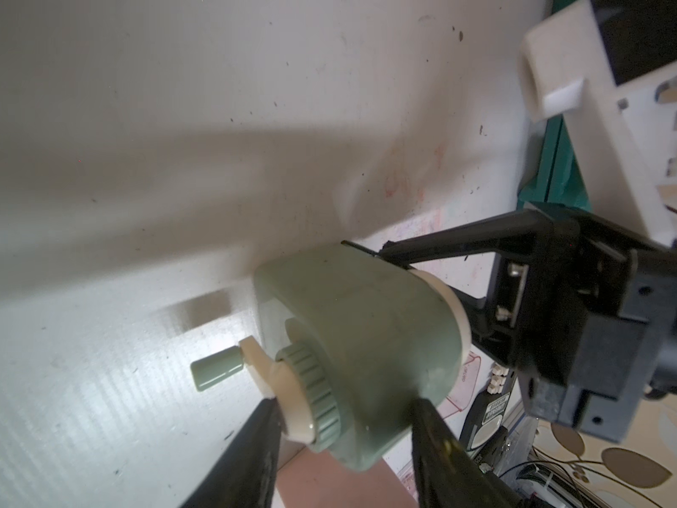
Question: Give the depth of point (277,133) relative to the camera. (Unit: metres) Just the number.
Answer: 0.125

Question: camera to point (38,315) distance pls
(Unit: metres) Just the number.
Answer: 0.098

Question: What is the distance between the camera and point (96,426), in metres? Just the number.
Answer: 0.118

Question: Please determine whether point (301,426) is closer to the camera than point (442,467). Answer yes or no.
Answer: no

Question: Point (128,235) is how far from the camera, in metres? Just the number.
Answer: 0.106

